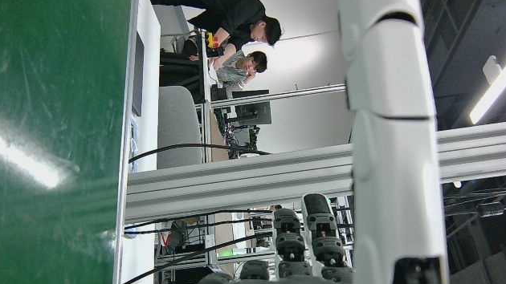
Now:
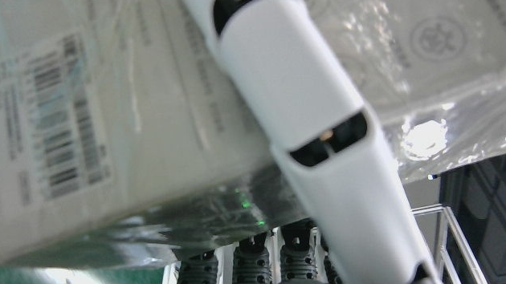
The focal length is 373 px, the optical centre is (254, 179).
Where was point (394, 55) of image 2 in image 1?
out of view
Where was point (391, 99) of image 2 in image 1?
out of view
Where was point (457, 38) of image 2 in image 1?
out of view
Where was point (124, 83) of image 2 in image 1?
out of view
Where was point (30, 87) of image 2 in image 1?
out of view
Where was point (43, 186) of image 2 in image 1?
out of view
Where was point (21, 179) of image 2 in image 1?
out of view
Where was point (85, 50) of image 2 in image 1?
out of view
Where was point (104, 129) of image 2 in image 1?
out of view
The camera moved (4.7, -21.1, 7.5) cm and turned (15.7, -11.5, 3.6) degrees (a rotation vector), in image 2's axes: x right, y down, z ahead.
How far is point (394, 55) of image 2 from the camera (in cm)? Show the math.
In image 1: out of view, so can't triangulate
Estimated depth ~ 8.5 cm
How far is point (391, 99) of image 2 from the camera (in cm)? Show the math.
In image 1: out of view, so can't triangulate
Estimated depth ~ 8.4 cm
